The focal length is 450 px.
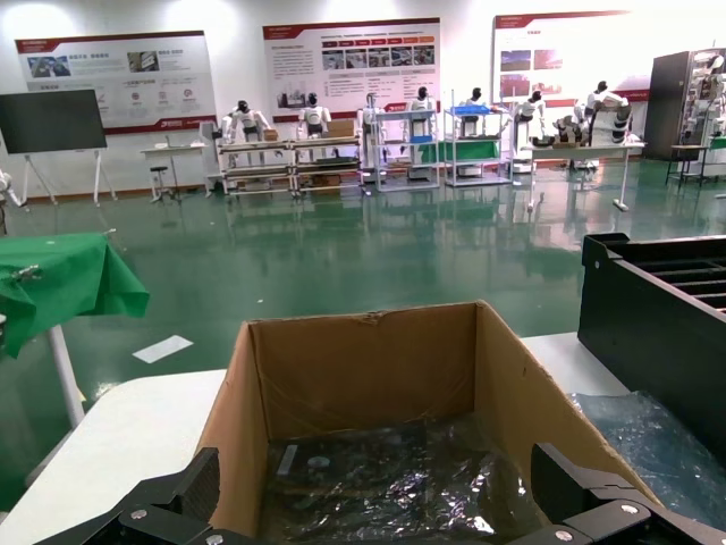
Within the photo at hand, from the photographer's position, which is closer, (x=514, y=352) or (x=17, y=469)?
(x=514, y=352)

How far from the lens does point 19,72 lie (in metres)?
5.966

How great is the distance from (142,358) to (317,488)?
2287 mm

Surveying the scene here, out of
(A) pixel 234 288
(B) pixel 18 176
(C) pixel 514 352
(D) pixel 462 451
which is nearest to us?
(C) pixel 514 352

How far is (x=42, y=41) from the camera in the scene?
19.344 feet

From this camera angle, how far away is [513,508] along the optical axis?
0.352m

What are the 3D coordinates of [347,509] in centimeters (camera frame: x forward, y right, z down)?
(37.6, -1.1, 20.3)

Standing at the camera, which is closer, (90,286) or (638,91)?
(90,286)

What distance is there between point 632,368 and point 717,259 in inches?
8.80

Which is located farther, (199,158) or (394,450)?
(199,158)

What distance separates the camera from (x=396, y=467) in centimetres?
41.6

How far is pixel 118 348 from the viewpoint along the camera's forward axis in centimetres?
248.5

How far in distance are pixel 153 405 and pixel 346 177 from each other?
6074 mm

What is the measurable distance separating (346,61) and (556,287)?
4.900 metres

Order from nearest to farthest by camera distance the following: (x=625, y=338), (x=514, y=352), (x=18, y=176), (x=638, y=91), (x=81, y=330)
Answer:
(x=514, y=352)
(x=625, y=338)
(x=81, y=330)
(x=18, y=176)
(x=638, y=91)

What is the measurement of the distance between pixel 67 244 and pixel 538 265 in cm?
294.4

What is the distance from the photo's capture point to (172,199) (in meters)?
6.636

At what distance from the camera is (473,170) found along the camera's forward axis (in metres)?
6.500

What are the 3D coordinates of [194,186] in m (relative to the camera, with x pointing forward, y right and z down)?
(6.636, -2.473, -1.249)

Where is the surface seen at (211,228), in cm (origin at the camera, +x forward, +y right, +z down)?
(493.2, -164.6, -46.1)

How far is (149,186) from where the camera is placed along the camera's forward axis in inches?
260.33

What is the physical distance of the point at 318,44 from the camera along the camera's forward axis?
20.626 feet

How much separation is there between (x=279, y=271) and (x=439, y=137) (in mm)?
3845
